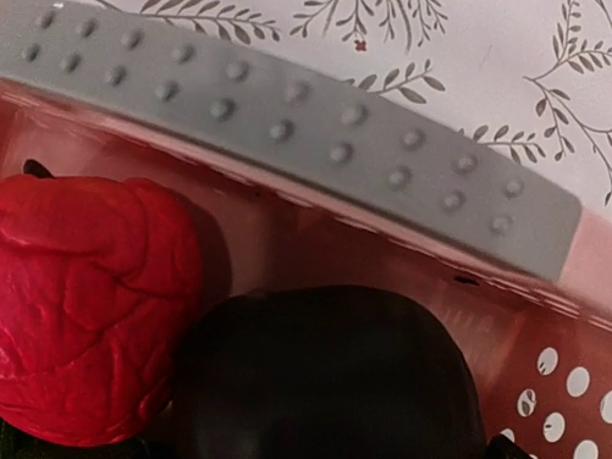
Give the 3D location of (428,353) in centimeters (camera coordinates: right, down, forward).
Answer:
(2.4, 2.5, 7.8)

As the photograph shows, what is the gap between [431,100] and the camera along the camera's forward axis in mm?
124

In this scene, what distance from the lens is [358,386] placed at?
6.9 centimetres

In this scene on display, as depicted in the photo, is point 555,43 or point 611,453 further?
point 555,43

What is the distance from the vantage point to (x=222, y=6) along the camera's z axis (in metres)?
0.119

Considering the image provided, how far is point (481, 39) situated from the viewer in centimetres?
12.2

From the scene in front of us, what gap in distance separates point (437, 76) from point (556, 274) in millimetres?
97

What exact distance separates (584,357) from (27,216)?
137 mm

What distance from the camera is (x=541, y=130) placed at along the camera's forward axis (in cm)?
12.5

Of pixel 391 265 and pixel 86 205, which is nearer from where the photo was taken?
pixel 86 205

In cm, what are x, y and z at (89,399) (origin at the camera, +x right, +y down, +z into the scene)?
(-4.1, 3.1, 6.6)

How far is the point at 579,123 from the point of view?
125 millimetres

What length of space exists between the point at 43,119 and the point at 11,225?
70 millimetres

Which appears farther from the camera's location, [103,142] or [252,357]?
[103,142]

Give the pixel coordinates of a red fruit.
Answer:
[75, 304]

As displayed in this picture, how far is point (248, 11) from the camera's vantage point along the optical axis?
0.120 metres

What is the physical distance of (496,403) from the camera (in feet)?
0.408

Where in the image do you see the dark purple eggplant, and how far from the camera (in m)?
(330,402), 0.067 m

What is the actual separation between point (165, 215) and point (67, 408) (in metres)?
0.044
